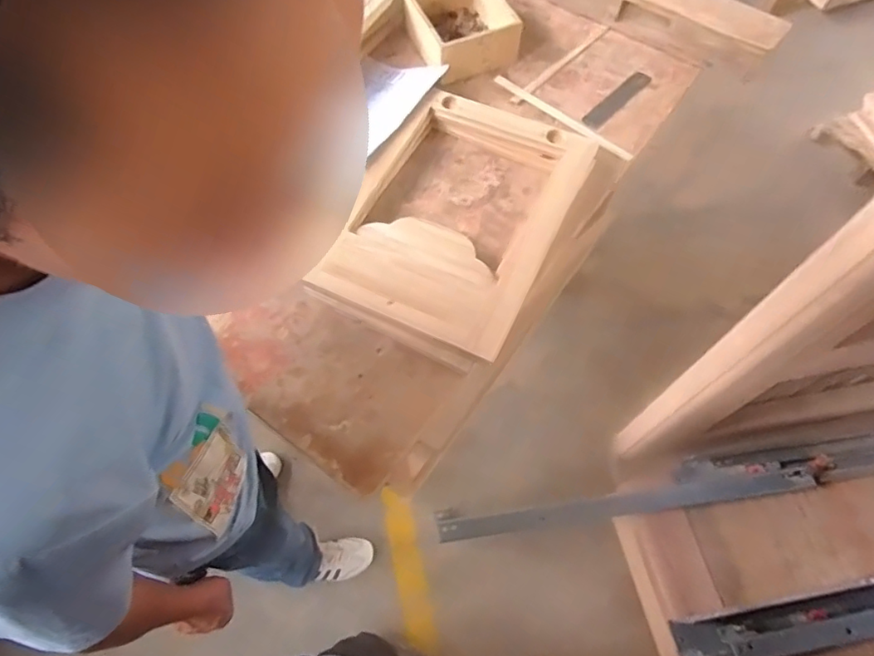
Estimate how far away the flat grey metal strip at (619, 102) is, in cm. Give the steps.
Opposite edges: (587, 127), (646, 74)
Physical size ≈ 15.6 cm
Size in the image = √((646 − 587)² + (127 − 74)²) = 79 px
Focal length ≈ 540 px
Distance from the camera = focal length × physical size / size in the image = 540 × 15.6 / 79 = 106.6 cm
